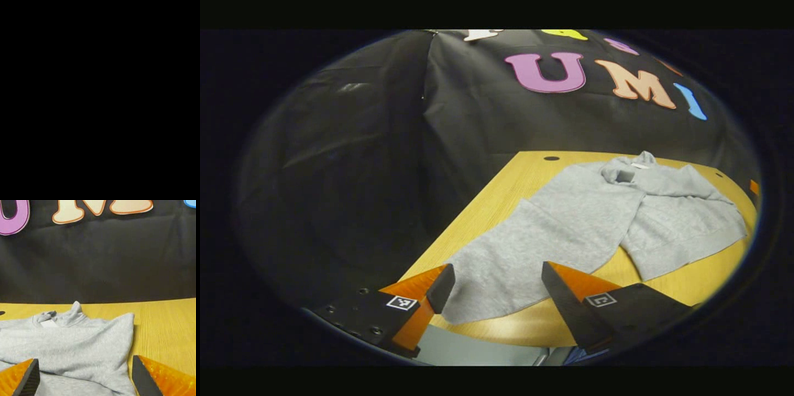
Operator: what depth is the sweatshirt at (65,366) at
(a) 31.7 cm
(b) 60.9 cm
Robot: (a) 31.7 cm
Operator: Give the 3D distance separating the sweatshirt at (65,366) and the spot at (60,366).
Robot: 1.1 cm
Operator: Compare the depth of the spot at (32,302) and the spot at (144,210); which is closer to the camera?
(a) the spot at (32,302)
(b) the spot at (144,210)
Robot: (b) the spot at (144,210)
